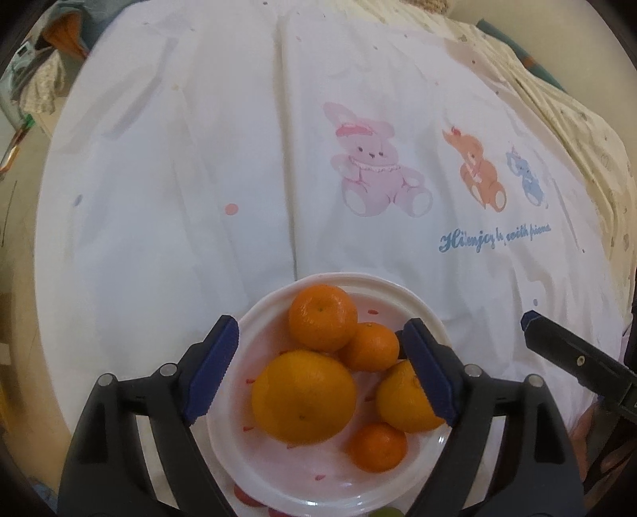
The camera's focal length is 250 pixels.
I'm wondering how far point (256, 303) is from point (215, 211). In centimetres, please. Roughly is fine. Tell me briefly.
The distance from point (215, 211) to point (256, 303) is 8 cm.
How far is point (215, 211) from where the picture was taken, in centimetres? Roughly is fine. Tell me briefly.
From the lens, point (215, 211) is about 17 cm away.
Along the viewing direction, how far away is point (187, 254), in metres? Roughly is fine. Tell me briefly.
From the viewpoint of this photo, point (187, 254) is 0.16 m away.
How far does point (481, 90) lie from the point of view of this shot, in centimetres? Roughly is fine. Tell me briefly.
The camera is separated from point (481, 90) by 39 cm.
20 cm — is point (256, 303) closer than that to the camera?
yes
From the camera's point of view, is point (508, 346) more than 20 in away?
no
